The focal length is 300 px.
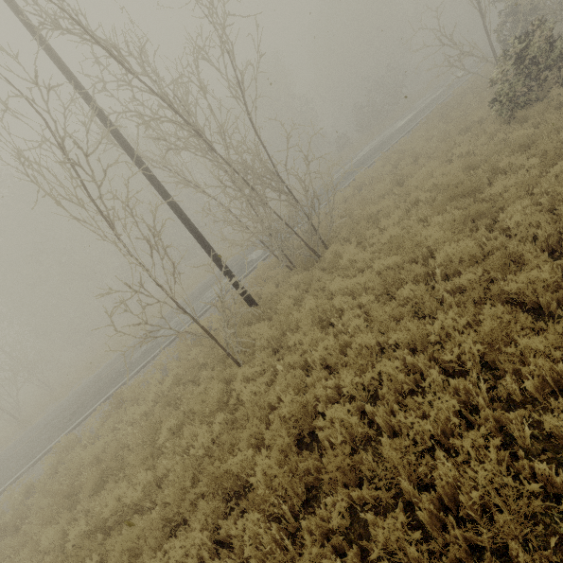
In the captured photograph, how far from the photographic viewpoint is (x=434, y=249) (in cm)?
731

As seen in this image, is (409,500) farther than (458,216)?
No

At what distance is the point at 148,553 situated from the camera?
15.6ft

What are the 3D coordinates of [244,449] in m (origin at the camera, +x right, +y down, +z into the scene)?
(-0.66, 3.00, 5.31)

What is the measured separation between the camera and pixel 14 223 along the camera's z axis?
27.9 m

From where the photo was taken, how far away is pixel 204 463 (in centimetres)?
563

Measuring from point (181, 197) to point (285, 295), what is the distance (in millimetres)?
28144

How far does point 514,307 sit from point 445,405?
2.30m

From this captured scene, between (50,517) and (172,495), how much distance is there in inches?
205

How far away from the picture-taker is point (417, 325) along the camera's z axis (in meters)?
5.17

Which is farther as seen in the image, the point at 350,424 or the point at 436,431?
the point at 350,424

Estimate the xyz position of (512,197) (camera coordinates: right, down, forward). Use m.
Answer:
(5.17, -1.88, 6.92)

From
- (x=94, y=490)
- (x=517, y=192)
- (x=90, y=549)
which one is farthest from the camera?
(x=94, y=490)

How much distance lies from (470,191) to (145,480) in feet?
34.2

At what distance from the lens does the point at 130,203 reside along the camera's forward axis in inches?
1185

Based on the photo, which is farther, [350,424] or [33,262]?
[33,262]

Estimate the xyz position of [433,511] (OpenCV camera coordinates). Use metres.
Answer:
(1.58, 2.39, 3.12)

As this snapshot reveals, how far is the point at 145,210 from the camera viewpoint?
30.7 meters

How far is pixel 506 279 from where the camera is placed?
17.7 ft

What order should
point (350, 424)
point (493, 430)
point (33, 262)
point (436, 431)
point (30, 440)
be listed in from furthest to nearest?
point (33, 262), point (30, 440), point (350, 424), point (436, 431), point (493, 430)
